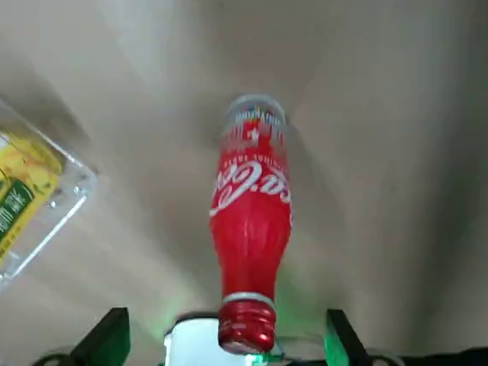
end effector advance needed to reach the upright cola bottle near (251, 240) = 29 millimetres
the upright cola bottle near (251, 240) lateral displacement relative to the gripper = 10 millimetres right
